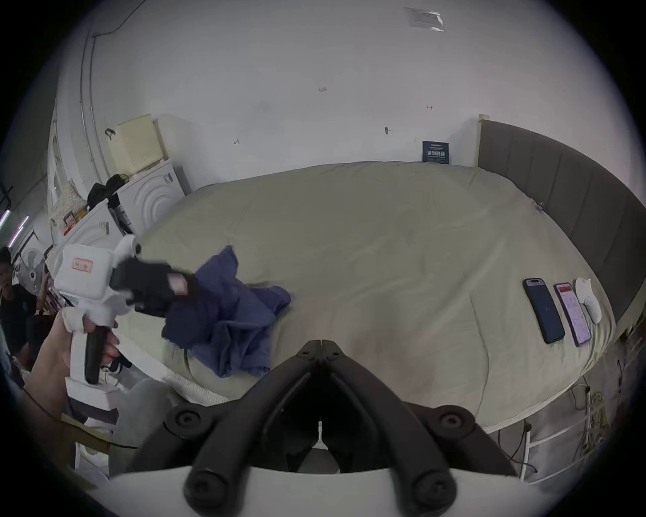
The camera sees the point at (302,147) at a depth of one thousand fifty-nine millimetres.
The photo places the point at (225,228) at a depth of five hundred eighty-one millimetres.
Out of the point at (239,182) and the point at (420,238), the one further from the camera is the point at (239,182).
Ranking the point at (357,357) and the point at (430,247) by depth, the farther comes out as the point at (430,247).
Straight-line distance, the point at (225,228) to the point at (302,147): seven hundred eighty-eight millimetres.
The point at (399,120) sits eight hundred fifty-seven millimetres from the camera.
